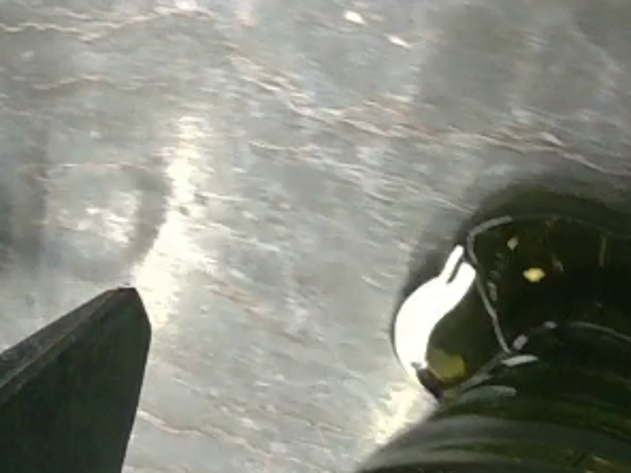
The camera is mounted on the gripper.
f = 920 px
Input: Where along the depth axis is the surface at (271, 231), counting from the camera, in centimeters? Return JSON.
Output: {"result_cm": 24.1}
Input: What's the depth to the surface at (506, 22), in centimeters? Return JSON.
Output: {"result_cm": 18.0}
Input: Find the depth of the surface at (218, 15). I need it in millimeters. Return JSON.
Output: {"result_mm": 204}
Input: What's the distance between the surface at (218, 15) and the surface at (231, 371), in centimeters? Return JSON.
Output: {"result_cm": 12.2}
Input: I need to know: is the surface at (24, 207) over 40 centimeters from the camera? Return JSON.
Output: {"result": false}
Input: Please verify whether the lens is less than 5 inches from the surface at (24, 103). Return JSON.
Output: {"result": false}
